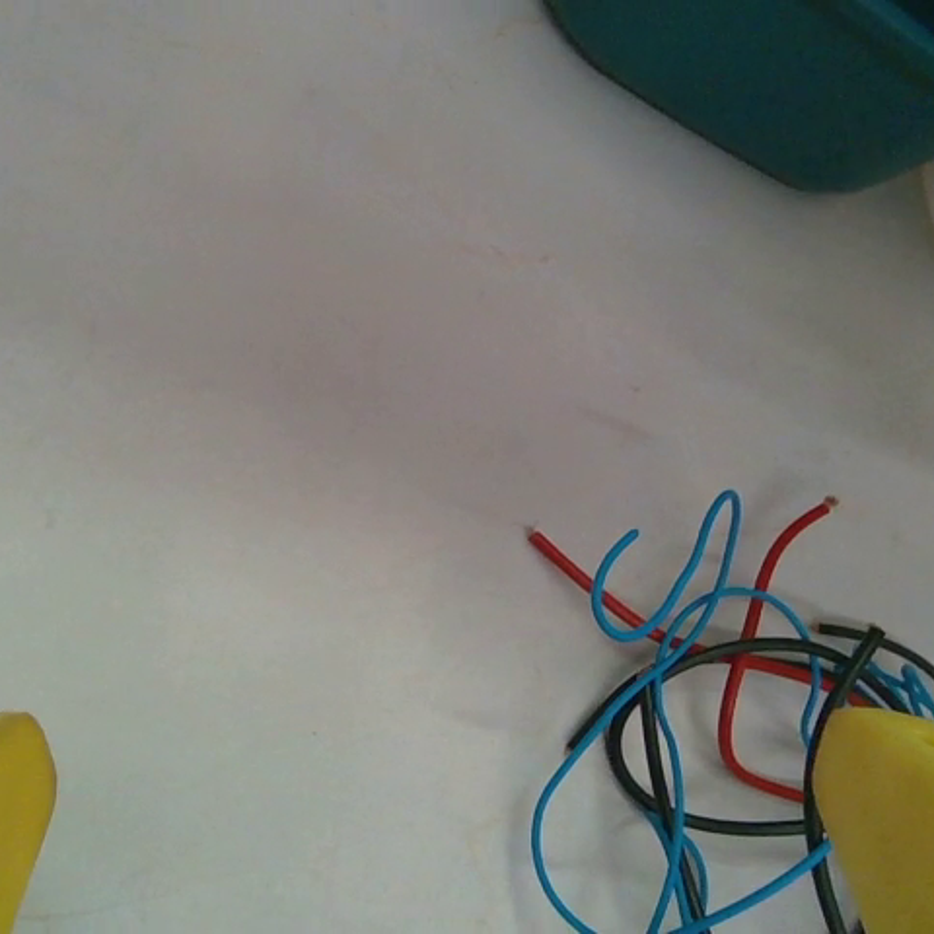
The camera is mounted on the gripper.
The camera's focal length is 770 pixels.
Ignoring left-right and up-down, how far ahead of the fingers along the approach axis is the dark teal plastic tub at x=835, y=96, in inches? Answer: 6 inches forward.
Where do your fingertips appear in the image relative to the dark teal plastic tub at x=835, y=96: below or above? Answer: In the image, the fingertips are below the dark teal plastic tub at x=835, y=96.
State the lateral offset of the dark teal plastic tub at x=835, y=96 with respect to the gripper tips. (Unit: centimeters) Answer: 11 centimeters to the right to line up with the dark teal plastic tub at x=835, y=96.
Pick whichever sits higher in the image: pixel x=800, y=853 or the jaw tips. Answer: The jaw tips are higher in the image.
